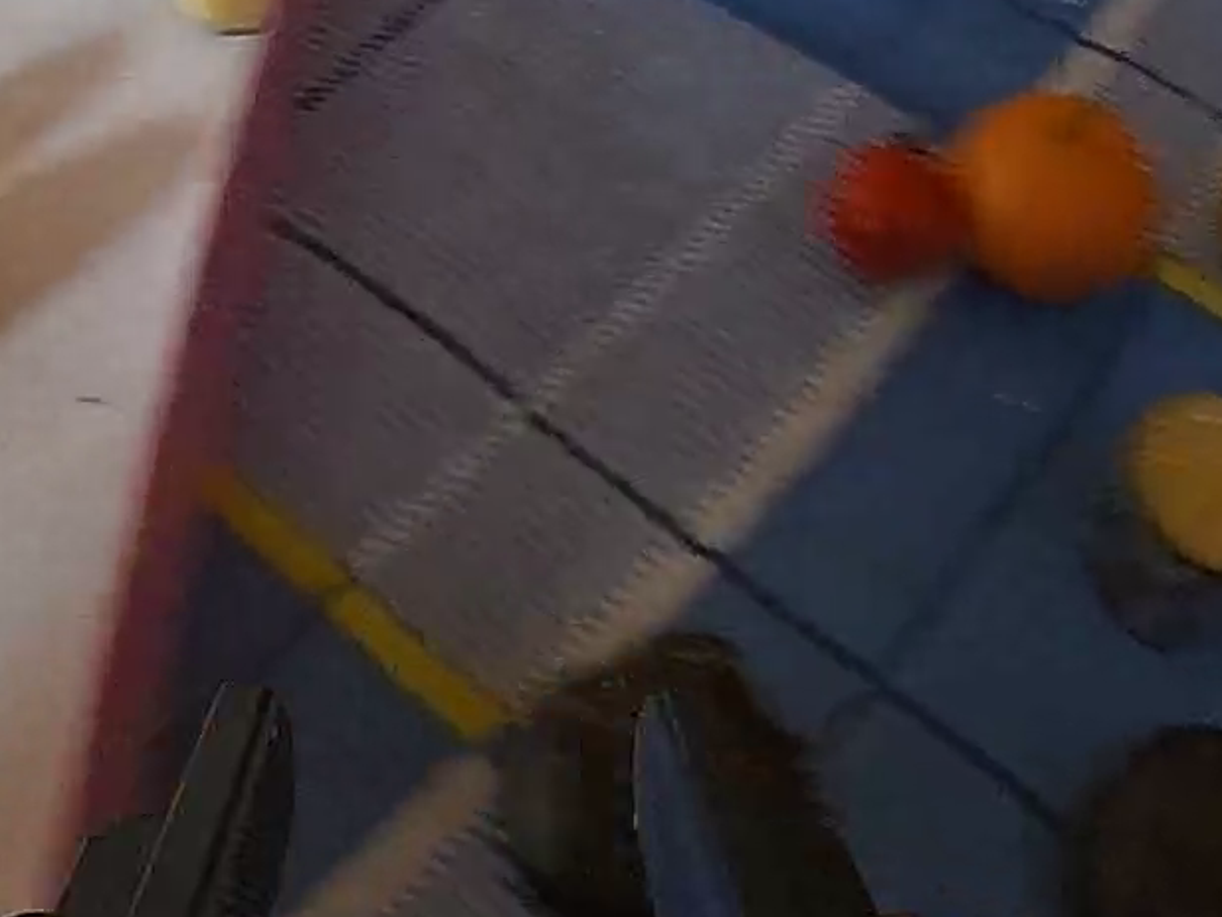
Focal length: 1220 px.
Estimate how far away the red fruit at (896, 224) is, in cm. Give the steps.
True span ≈ 2.7 cm
Edge pixels: (865, 145), (918, 278)
Span in pixels = √((918 − 865)² + (278 − 145)²) = 143 px
Depth = focal length × true span ÷ span in pixels = 1220 × 2.7 ÷ 143 = 23.0 cm
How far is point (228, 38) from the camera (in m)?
0.287
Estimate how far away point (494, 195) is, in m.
0.249
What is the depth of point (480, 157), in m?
0.254
